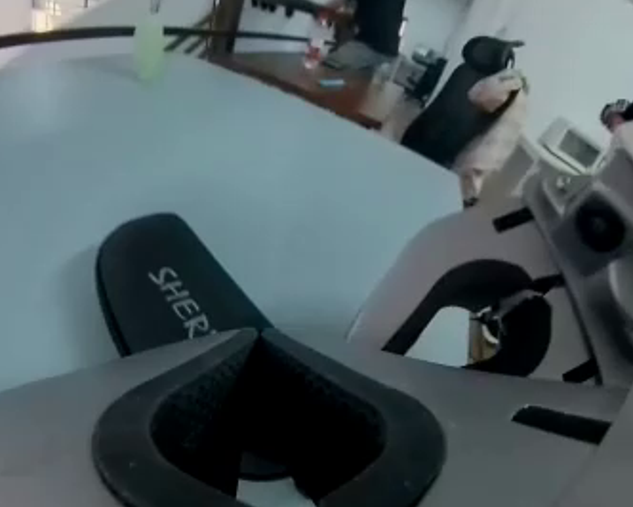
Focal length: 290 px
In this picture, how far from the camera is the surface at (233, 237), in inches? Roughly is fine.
9in
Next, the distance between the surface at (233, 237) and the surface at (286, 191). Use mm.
100mm
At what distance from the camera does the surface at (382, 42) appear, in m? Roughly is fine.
1.53m
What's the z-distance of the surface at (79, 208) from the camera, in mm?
185mm
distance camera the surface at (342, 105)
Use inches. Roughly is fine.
29in
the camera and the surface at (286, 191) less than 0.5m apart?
yes
